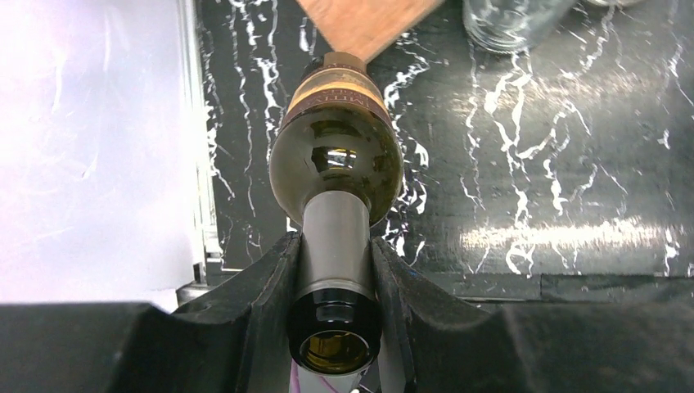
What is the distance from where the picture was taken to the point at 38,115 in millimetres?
331

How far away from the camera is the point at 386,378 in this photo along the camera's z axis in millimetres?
104

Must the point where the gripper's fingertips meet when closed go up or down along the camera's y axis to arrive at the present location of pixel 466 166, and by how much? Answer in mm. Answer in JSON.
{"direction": "up", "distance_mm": 54}

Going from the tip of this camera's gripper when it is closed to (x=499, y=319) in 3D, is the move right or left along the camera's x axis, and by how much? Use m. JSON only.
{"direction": "right", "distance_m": 0.020}

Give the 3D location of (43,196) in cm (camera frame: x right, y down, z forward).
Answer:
(-28.5, -0.3, 33.6)

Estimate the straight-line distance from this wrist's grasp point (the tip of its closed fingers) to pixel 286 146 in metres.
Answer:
0.051

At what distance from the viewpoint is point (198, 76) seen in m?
0.470

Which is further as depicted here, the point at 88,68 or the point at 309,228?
the point at 88,68

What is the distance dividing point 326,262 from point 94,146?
382mm

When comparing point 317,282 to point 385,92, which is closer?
point 317,282

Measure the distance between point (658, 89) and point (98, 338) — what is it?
45.3 cm

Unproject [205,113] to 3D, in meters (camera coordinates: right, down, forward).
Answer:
(-0.181, -0.116, 0.472)

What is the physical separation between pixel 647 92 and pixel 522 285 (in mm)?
222

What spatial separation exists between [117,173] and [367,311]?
16.11 inches

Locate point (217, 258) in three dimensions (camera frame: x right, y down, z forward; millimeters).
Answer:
(-174, 82, 499)

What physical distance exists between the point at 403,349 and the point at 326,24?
1.300ft

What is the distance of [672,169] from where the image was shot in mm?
332

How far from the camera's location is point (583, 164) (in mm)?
353

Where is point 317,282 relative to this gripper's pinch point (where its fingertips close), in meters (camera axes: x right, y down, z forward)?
(-0.005, 0.010, -0.030)

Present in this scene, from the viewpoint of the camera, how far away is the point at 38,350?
0.031m

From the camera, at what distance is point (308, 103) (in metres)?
0.173

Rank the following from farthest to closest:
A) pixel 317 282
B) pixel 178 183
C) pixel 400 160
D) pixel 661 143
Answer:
1. pixel 178 183
2. pixel 661 143
3. pixel 400 160
4. pixel 317 282

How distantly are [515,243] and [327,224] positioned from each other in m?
0.311

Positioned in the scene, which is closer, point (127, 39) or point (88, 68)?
point (88, 68)

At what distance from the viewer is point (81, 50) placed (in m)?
0.370

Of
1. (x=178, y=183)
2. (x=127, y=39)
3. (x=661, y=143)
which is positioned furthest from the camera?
(x=178, y=183)

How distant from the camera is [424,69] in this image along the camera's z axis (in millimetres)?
387
